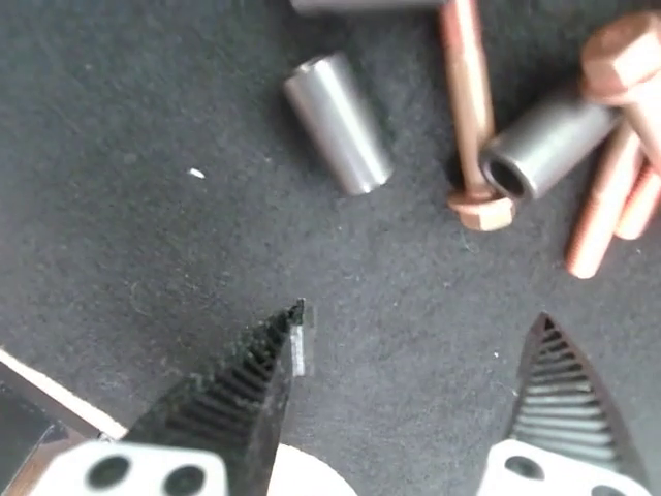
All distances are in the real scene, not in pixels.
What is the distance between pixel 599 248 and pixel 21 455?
0.788 feet

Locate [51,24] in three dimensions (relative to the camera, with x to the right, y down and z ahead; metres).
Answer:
(-0.075, -0.059, 0.128)

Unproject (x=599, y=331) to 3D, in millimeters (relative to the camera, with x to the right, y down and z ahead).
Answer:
(98, 33, 169)

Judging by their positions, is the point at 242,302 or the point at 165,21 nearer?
the point at 165,21

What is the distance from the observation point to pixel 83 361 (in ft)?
0.633

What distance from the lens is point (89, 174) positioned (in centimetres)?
15.0

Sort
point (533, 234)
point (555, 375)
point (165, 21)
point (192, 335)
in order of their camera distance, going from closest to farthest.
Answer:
point (555, 375) → point (165, 21) → point (533, 234) → point (192, 335)

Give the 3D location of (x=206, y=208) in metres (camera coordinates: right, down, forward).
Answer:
(-0.039, -0.011, 0.154)

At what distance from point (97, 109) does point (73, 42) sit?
0.060ft

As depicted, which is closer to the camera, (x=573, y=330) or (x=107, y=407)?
(x=573, y=330)

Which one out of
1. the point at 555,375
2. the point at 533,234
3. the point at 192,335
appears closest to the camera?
the point at 555,375

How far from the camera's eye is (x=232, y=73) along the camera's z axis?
132mm

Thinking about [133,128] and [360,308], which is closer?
[133,128]

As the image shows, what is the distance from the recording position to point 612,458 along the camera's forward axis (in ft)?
0.253

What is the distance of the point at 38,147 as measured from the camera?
0.481 feet

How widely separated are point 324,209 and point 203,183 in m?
0.039

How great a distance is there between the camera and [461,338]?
175mm

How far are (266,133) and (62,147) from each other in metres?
0.064

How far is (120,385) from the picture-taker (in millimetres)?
199

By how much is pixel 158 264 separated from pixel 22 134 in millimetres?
58

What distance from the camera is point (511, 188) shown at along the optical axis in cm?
13.5

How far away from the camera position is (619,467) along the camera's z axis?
0.248 ft

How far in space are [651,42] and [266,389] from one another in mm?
117
